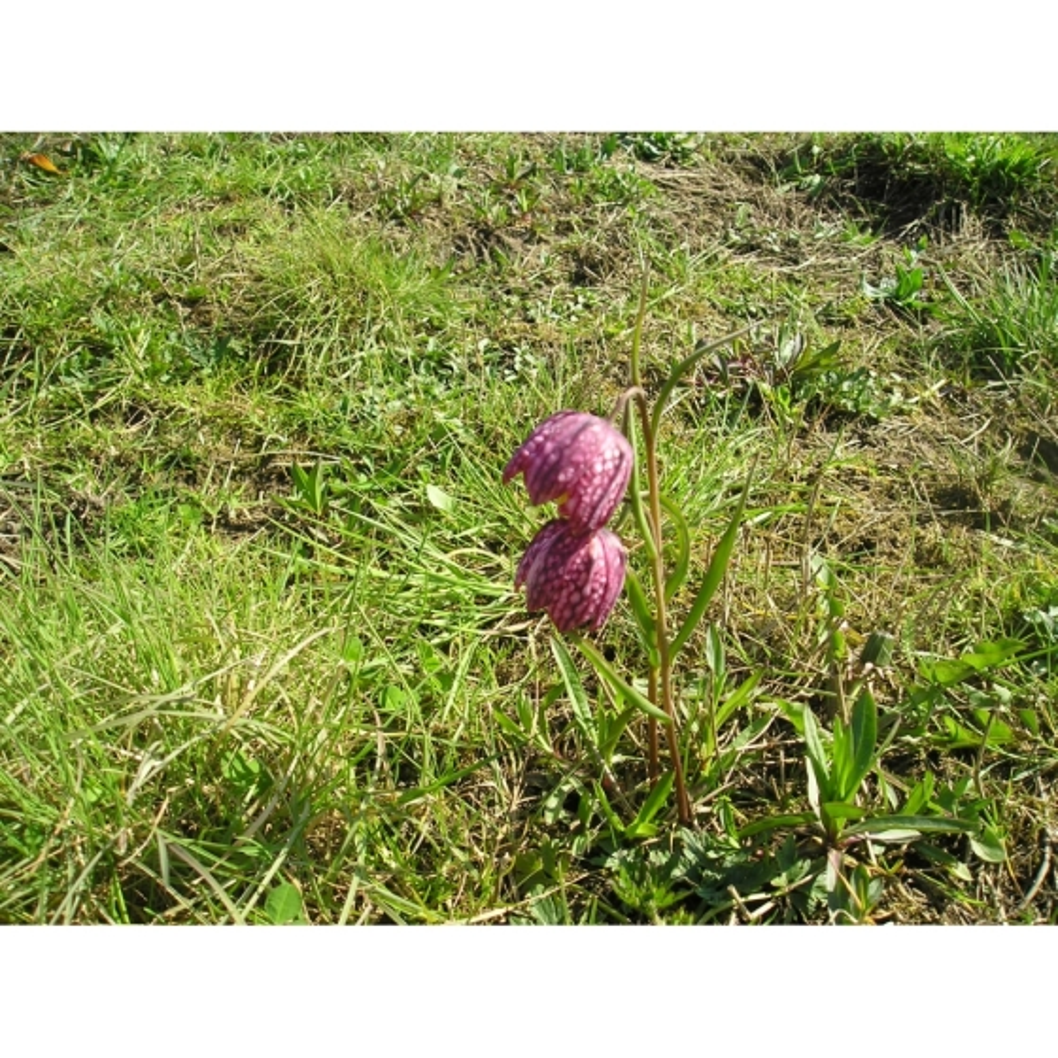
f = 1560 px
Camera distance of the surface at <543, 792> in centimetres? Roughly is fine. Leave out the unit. 62
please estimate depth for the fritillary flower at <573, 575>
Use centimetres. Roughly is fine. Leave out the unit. 50
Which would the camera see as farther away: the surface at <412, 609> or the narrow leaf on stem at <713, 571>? surface at <412, 609>
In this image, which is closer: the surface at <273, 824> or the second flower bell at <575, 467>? second flower bell at <575, 467>
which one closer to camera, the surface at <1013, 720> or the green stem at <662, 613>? green stem at <662, 613>
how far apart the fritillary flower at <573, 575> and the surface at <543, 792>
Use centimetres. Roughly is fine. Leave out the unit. 15
